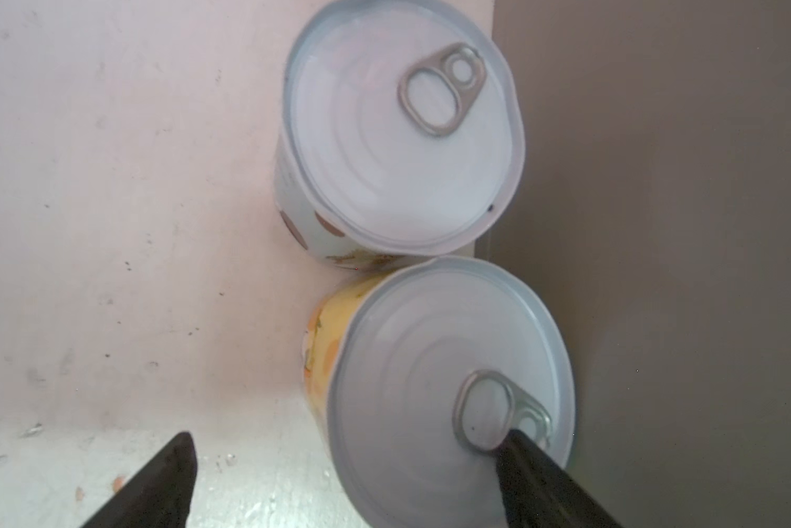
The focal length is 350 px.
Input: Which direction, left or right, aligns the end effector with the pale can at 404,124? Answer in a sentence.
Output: The pale can at 404,124 is positioned to the gripper's right.
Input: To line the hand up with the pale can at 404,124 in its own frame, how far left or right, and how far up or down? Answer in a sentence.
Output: To line the gripper up with the pale can at 404,124 in its own frame, it should move 1.9 centimeters right and 7.3 centimeters up.
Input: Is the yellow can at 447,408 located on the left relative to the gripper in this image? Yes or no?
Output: no
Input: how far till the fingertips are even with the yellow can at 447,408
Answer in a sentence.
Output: Depth-wise, along the approach, the yellow can at 447,408 lies in front of the fingers by 0.7 centimeters.
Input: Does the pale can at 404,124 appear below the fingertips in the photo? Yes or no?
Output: No.
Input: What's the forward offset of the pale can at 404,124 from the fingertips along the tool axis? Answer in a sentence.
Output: The approach-axis offset between the TCP and the pale can at 404,124 is 4.5 centimeters.
